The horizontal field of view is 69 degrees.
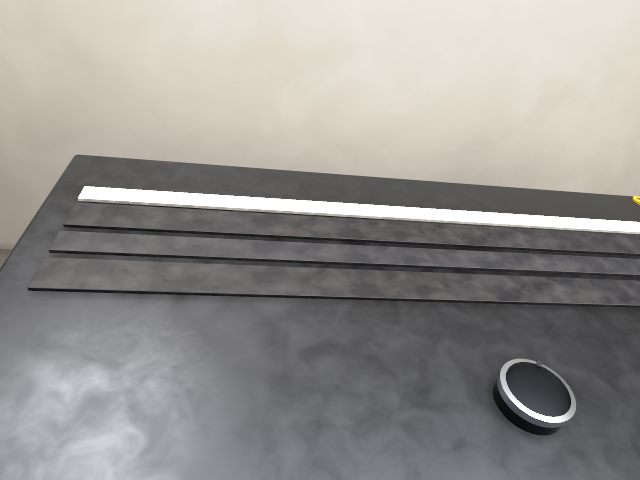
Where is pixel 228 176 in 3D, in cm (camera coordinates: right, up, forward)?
(-22.8, 15.8, 115.8)

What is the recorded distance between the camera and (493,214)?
1.181 m

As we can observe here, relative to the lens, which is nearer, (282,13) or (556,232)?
(556,232)

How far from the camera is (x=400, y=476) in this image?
61.0cm

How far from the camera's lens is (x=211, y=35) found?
1600 millimetres

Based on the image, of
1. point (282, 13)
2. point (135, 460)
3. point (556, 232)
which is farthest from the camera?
point (282, 13)

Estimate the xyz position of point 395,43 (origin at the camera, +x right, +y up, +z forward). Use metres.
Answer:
(0.273, 0.711, 1.683)

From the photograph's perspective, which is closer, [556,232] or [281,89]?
[556,232]

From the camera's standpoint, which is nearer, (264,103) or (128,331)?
(128,331)

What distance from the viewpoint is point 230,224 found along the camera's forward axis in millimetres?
985

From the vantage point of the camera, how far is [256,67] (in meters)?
1.681

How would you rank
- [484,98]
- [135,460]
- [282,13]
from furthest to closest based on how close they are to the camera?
[484,98], [282,13], [135,460]

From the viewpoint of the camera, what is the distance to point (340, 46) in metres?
1.668

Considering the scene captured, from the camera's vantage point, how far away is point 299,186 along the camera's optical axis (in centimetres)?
116.9

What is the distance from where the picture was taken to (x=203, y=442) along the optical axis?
0.608 meters

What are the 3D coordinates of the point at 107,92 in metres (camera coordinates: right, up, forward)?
(-0.766, 0.532, 1.677)

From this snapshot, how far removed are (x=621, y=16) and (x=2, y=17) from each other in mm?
2146

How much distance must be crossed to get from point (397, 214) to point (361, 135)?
0.856 metres

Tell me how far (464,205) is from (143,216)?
784 mm

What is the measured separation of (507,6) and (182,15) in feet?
3.706

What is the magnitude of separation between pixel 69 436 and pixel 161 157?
142.4 centimetres

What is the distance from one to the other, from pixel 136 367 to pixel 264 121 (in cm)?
129.9

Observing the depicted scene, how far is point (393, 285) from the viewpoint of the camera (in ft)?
2.963
